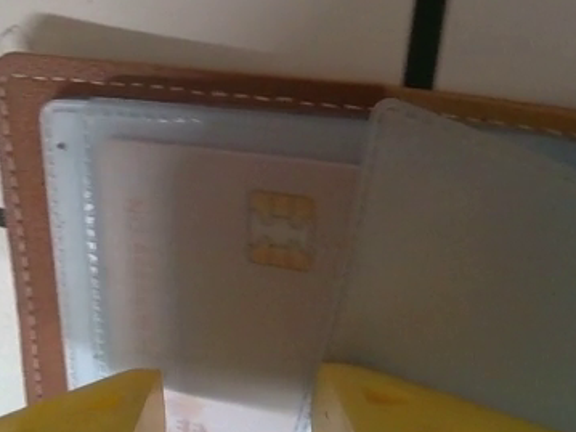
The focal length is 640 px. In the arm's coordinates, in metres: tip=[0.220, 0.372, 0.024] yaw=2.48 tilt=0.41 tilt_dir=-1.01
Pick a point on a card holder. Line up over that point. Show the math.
Card holder: pixel (21, 241)
Going straight down, the gripper lands at: (250, 386)
Gap right in the image ≈ -0.041 m
Gap up in the image ≈ 0.018 m
Image right, in the arm's axes = (cos(yaw), sin(yaw)) = (cos(2.48), sin(2.48)) = (-0.789, 0.614)
Image up, in the arm's axes = (-sin(yaw), cos(yaw)) = (-0.614, -0.789)
Move = gap right × image right + gap up × image up = -0.041 × (-0.789, 0.614) + 0.018 × (-0.614, -0.789) = (0.021, -0.039) m
New position = tip + move = (0.220, 0.372) + (0.021, -0.039) = (0.241, 0.333) m
Distance to move = √(0.021² + (-0.039)²) = 0.044 m
Lined up already (within 0.02 m)? 0.044 ≥ 0.02, so no
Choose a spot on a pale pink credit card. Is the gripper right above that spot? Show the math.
Pale pink credit card: pixel (198, 275)
Going straight down, the gripper lands at: (250, 386)
Gap right in the image ≈ -0.007 m
Gap up in the image ≈ 0.019 m
Image right, in the arm's axes = (cos(yaw), sin(yaw)) = (cos(2.48), sin(2.48)) = (-0.789, 0.614)
Image up, in the arm's axes = (-sin(yaw), cos(yaw)) = (-0.614, -0.789)
Move = gap right × image right + gap up × image up = -0.007 × (-0.789, 0.614) + 0.019 × (-0.614, -0.789) = (-0.006, -0.019) m
New position = tip + move = (0.220, 0.372) + (-0.006, -0.019) = (0.214, 0.353) m
Distance to move = √((-0.006)² + (-0.019)²) = 0.01992 m
Lined up (within 0.02 m)? 0.01992 < 0.02, so yes
